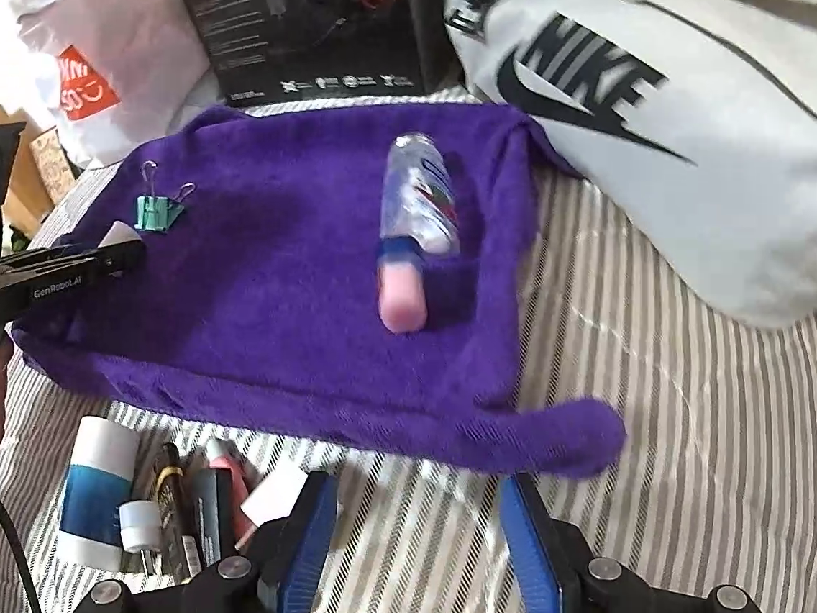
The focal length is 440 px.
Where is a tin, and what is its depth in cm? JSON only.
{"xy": [405, 302], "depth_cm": 17.8}
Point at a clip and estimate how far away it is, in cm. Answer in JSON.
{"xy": [158, 213], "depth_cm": 26.7}
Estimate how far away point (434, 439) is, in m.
0.144
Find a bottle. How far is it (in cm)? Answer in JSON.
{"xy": [419, 198], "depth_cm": 19.5}
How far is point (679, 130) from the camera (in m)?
0.142
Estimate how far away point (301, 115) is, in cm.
25.9
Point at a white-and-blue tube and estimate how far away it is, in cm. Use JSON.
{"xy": [98, 493], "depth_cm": 16.5}
